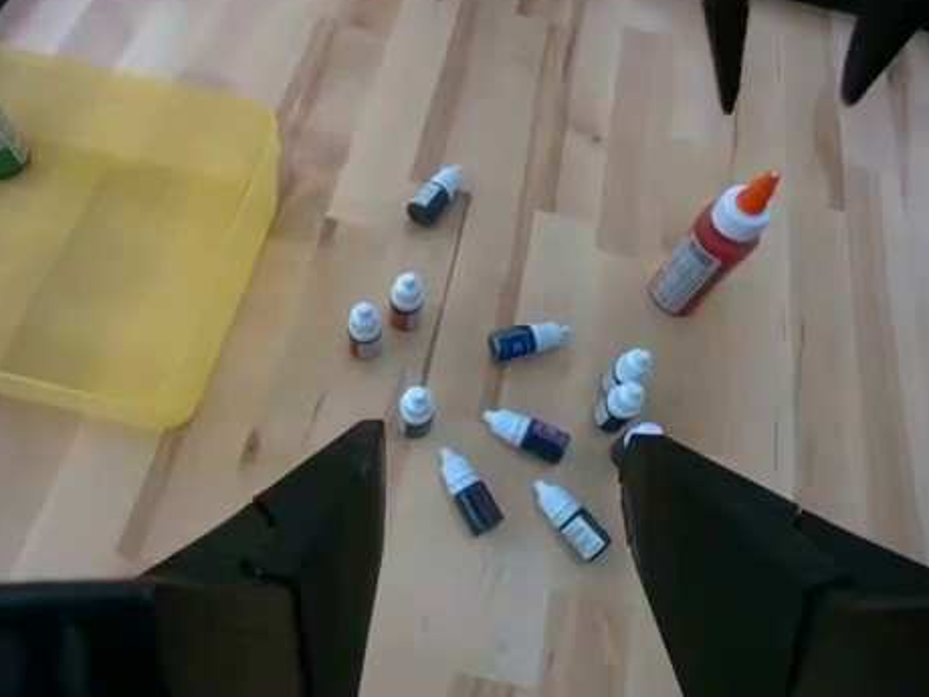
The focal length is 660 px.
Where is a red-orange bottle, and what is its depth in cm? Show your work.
Position in the image: (721, 239)
Endpoints: (698, 219), (741, 262)
Apparent span = √((741 − 698)² + (262 − 219)²) = 61 px
Physical span ≈ 3.3 cm
Distance = focal length × physical span ÷ apparent span = 660 × 3.3 ÷ 61 = 35.7 cm
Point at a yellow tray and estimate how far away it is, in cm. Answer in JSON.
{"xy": [79, 261], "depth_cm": 38.9}
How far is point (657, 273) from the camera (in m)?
0.427
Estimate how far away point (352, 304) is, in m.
0.396
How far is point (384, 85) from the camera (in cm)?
47.2
